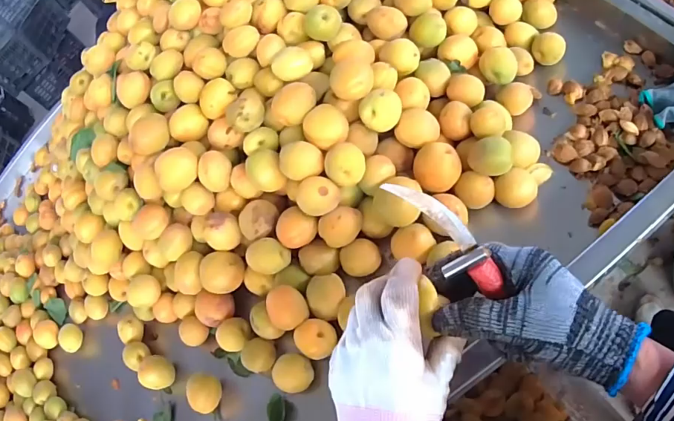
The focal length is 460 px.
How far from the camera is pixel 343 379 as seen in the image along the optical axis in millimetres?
276

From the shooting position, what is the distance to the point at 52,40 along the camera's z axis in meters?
1.860

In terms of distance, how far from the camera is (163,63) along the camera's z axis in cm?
54.8

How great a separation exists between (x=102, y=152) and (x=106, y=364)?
320 millimetres

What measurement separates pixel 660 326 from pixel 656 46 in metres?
0.384

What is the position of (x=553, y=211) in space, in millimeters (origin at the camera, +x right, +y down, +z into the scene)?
(228, -5, 447)

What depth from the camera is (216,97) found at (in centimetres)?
52.6

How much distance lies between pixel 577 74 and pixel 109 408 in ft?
2.637

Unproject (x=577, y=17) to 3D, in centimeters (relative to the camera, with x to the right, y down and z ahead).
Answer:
(33.0, -29.3, 54.7)

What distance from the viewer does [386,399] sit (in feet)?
0.834

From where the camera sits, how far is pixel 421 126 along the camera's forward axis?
47.5cm

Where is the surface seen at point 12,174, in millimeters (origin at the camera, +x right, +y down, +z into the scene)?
(-871, -136, 1000)

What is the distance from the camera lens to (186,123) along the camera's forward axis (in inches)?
21.09

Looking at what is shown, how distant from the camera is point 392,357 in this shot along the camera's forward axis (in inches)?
10.11

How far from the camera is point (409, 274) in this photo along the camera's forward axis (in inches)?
11.49
